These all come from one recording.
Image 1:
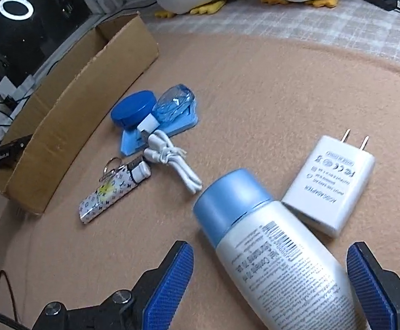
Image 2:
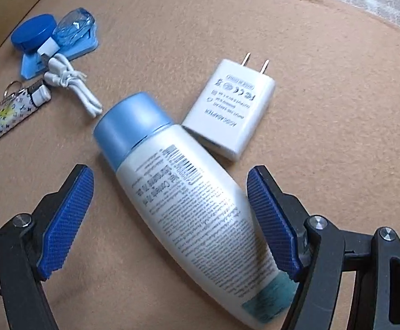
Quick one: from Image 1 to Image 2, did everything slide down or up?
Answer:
up
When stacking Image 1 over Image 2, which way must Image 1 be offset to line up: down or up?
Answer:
up
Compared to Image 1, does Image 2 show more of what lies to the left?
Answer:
no
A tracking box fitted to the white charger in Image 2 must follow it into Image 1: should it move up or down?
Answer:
down
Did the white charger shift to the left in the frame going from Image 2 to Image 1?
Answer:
no
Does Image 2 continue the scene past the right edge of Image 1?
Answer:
yes
